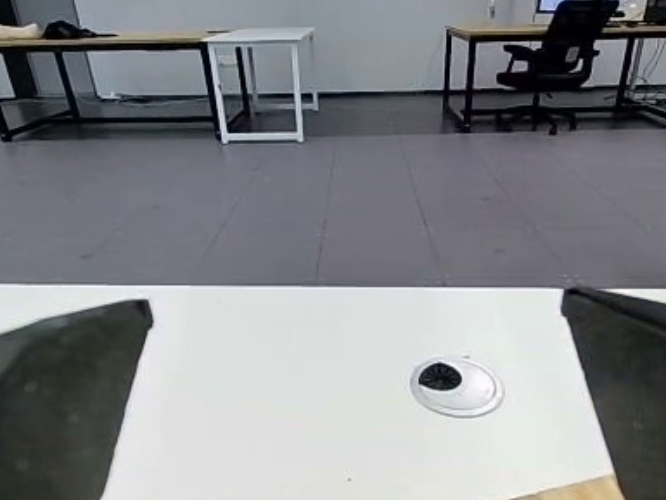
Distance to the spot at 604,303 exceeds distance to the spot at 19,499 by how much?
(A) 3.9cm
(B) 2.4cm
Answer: B
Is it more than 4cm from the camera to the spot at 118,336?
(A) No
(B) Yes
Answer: B
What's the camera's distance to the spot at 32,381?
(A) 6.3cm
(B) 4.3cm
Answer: A
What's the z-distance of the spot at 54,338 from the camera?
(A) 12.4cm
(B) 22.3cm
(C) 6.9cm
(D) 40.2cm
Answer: C
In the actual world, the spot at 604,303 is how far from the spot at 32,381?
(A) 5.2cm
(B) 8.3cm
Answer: B
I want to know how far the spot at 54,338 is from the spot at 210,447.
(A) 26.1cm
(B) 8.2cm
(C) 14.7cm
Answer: A
